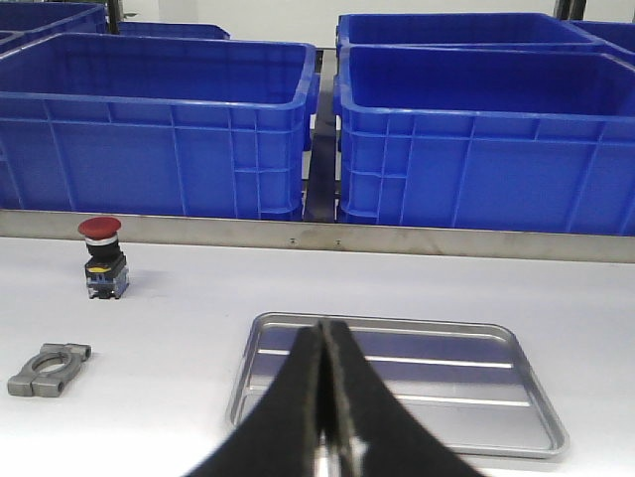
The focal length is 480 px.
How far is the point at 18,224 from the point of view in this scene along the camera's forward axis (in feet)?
1.889

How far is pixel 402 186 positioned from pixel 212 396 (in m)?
0.300

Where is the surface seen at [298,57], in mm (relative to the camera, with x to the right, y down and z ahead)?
(-35, -258, 736)

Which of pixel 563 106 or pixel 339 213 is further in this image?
pixel 563 106

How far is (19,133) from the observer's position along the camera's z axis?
53.3 centimetres

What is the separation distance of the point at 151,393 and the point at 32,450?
0.080 metres

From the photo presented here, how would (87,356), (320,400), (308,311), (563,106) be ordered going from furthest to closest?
(563,106)
(308,311)
(87,356)
(320,400)

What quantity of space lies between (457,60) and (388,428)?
739 millimetres

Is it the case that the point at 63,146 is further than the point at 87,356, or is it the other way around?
the point at 63,146

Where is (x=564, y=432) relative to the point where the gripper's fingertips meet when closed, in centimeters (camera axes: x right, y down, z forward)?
(16.5, 10.8, 21.8)

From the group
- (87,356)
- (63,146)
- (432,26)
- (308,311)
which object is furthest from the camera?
(432,26)

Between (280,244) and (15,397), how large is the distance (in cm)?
29.2

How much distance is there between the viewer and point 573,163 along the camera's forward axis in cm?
52.1

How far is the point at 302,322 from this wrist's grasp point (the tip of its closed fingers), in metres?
0.332

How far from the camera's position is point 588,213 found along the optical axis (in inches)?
21.65

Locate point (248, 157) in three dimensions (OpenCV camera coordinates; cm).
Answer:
(-8.0, -7.8, 53.5)

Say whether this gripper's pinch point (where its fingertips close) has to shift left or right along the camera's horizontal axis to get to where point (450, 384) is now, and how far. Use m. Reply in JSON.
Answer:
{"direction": "right", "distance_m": 0.099}

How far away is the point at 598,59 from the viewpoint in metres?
0.699

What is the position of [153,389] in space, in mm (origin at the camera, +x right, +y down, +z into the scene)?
(-126, 121, 367)

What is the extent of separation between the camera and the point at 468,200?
548 millimetres

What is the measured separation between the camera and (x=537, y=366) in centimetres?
40.7

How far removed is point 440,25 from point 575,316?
0.605 m

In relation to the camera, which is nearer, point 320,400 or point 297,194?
point 320,400

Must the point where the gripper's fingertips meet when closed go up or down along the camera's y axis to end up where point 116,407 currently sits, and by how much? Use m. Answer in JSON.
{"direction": "down", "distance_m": 0.097}

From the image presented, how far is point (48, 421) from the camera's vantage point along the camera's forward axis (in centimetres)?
33.8

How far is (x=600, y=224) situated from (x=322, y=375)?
22.19 inches

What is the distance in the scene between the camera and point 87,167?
1.804 ft
